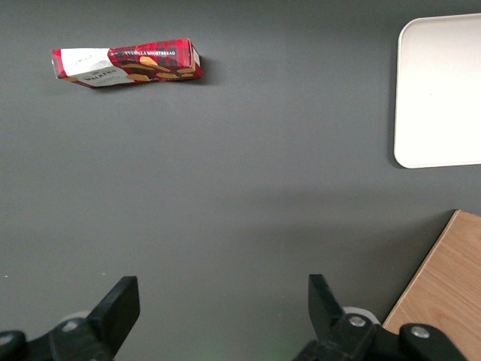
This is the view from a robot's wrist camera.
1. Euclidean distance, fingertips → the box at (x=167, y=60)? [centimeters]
About 38.1 centimeters from the box.
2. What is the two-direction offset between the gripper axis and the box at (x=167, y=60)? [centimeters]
The gripper should go 10.0 centimeters to the left and 19.1 centimeters up.
